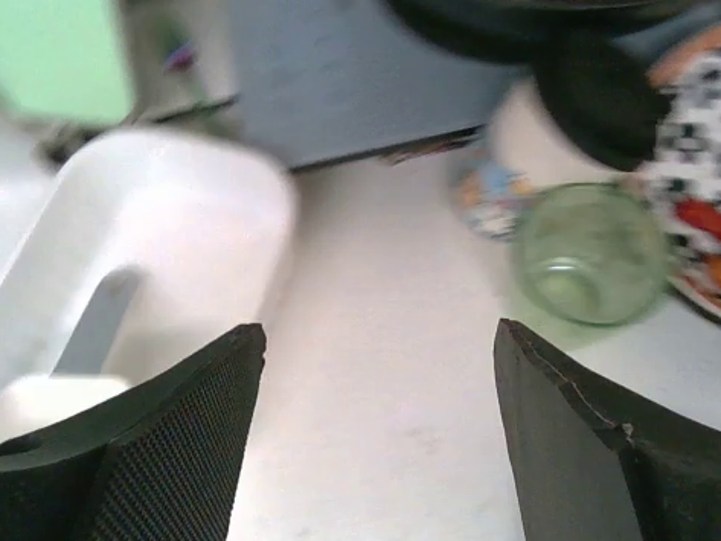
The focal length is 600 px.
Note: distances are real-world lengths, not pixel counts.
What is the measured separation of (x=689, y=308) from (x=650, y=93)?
14.7cm

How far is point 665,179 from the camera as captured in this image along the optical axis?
1.223 feet

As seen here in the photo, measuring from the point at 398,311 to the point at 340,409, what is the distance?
74mm

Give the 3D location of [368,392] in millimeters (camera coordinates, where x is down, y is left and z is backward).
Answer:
(77, -5, -379)

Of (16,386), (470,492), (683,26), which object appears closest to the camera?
(16,386)

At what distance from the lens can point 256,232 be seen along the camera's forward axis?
426mm

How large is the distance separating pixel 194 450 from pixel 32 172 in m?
0.447

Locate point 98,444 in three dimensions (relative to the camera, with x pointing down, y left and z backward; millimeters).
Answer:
(22, 32, -75)

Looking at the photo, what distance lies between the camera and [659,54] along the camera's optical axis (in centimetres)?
38.9

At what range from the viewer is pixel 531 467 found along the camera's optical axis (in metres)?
0.114

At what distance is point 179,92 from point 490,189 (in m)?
0.276

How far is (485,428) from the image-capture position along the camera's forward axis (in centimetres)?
36.2

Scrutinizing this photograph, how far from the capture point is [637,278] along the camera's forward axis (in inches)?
12.91

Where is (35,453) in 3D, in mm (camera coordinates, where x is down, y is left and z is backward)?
(22, 39, -72)

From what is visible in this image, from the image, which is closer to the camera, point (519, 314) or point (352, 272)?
point (519, 314)

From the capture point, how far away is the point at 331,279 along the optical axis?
41.3cm

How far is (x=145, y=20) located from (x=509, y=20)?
0.335 meters

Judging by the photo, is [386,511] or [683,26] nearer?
[386,511]

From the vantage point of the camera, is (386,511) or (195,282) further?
(195,282)

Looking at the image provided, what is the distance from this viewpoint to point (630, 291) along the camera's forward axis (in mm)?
335

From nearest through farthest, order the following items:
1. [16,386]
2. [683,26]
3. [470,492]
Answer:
[16,386], [470,492], [683,26]

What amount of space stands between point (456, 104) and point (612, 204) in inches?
5.11

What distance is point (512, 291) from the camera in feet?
1.303
